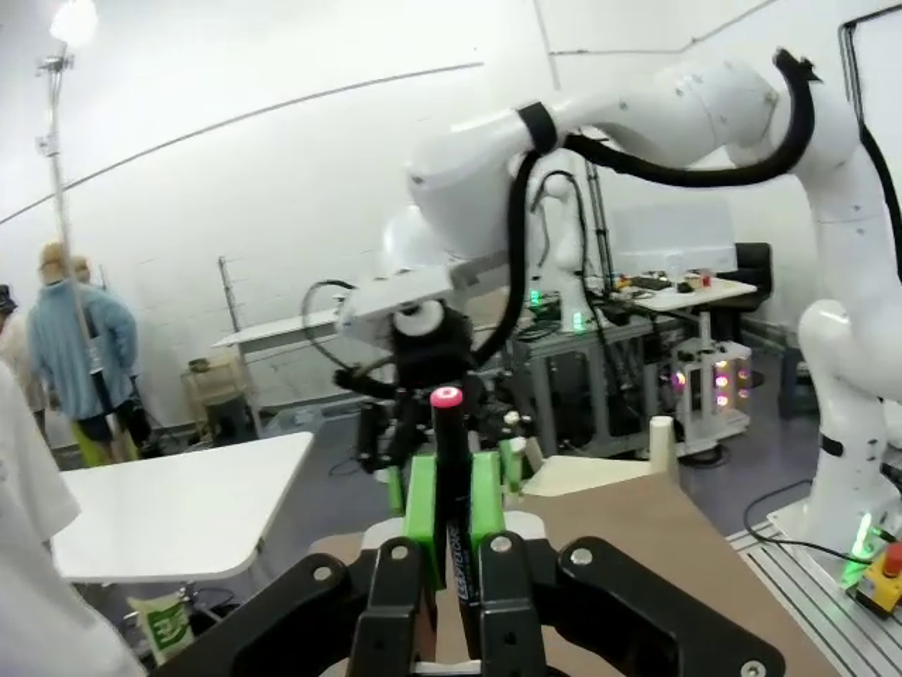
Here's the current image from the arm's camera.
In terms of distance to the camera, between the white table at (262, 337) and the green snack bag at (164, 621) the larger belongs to the white table.
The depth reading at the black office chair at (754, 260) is 2791 mm.
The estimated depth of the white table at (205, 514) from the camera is 926 mm.
